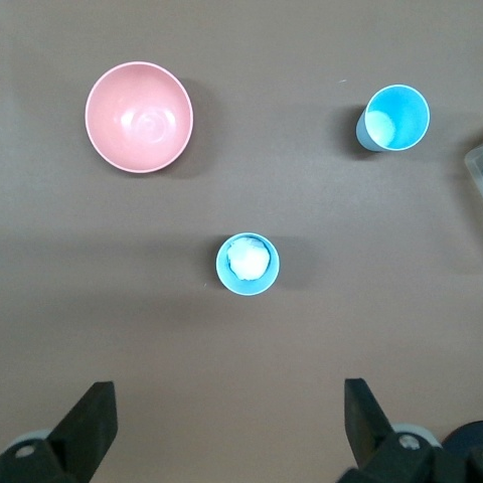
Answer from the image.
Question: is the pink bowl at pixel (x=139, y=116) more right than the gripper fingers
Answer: No

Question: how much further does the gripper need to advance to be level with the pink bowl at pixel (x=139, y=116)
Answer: 37.3 cm

